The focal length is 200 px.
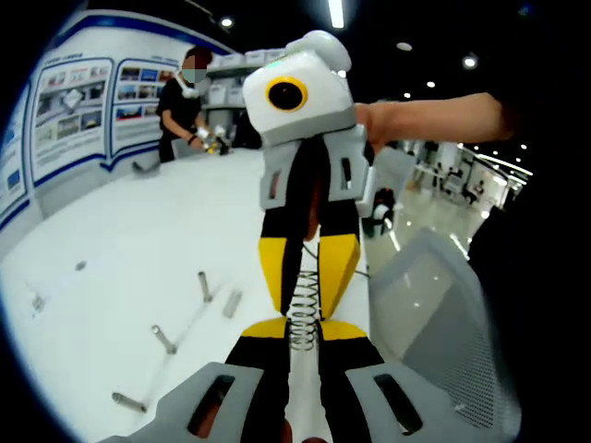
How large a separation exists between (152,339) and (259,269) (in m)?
0.23

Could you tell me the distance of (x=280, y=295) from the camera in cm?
11.0

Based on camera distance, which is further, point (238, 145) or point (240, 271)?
point (238, 145)

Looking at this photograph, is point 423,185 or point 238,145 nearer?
point 238,145

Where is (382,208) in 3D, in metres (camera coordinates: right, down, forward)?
(0.444, -0.095, 0.968)

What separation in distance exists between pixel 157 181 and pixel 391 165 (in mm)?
1374

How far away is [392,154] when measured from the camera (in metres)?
1.17

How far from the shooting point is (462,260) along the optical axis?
0.21 m

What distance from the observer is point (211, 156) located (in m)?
1.28

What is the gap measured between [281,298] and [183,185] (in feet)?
2.58

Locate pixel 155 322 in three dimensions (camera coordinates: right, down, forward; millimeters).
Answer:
(-213, 144, 209)

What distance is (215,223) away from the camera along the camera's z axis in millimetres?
480

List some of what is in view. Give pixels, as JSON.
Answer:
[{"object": "spring", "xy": [304, 309]}]

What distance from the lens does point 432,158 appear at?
185.19 inches

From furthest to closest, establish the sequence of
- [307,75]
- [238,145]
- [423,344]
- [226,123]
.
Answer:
1. [226,123]
2. [238,145]
3. [423,344]
4. [307,75]

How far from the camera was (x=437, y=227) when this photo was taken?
8.922ft

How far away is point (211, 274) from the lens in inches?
12.89

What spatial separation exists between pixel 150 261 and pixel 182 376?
0.25 m
